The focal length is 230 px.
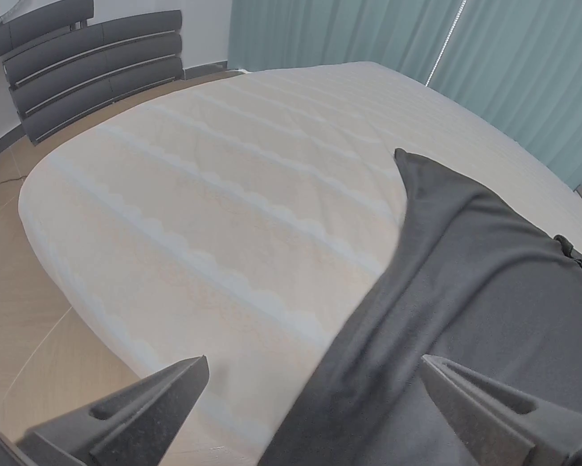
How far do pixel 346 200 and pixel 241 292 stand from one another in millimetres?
141

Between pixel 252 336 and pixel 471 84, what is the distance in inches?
67.89

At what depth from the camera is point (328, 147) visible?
11.75 inches

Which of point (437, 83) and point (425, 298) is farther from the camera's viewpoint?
point (437, 83)

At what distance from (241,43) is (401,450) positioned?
239.9cm

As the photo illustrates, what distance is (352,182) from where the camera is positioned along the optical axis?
0.26 meters

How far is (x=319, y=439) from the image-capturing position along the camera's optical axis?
10.3 centimetres

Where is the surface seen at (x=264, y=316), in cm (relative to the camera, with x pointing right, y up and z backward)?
(-1.8, -5.5, -14.7)

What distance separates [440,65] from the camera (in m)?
1.06

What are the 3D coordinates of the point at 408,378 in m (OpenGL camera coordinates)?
(0.076, -0.096, -0.122)

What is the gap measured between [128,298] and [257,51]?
7.074 feet

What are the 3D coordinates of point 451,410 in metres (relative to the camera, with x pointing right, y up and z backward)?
(0.054, -0.061, -0.054)

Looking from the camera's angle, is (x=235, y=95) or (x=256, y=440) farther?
(x=235, y=95)

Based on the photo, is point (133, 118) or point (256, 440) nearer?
point (256, 440)

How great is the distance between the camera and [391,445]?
99mm

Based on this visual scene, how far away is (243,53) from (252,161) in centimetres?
211.3

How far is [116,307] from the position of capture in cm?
14.1

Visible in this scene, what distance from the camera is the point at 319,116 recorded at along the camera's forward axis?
367 millimetres

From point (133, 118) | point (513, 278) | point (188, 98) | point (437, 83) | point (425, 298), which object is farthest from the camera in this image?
point (437, 83)

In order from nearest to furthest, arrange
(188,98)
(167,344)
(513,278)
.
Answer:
1. (167,344)
2. (513,278)
3. (188,98)

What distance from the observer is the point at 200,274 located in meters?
0.16

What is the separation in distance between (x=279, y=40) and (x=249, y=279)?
6.630 feet

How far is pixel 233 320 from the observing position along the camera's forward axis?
0.14 m
